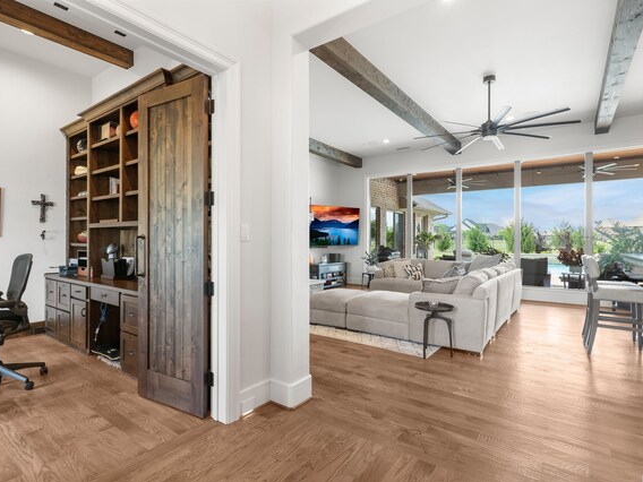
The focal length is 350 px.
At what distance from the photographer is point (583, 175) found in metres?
6.54

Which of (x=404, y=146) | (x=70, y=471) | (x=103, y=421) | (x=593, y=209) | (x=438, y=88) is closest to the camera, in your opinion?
(x=70, y=471)

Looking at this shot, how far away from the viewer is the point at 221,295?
225cm

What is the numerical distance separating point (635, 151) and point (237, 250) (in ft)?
24.3

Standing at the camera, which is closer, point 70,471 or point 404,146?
point 70,471

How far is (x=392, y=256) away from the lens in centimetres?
849

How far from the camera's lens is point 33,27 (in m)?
3.29

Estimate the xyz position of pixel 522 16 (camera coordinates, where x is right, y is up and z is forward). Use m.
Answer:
(1.90, 2.13, 3.36)

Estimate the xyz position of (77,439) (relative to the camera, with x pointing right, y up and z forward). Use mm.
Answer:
(-1472, -1198, 2092)

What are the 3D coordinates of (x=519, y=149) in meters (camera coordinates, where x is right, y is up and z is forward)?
(3.86, 1.78, 6.92)

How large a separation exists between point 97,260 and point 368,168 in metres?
6.49

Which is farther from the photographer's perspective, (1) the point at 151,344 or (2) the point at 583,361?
(2) the point at 583,361

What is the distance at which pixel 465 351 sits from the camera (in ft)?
12.2

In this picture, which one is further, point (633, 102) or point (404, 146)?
point (404, 146)

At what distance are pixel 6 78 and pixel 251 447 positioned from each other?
5.03 m

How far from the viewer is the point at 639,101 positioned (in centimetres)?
542

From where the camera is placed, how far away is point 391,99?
4805 mm

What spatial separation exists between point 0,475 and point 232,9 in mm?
2949

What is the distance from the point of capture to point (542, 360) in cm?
350

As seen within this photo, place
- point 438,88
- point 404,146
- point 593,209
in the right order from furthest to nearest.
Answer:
point 404,146, point 593,209, point 438,88

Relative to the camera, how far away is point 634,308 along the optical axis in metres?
3.81

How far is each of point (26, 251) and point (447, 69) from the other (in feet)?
18.7

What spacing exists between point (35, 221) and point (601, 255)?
8.89 metres
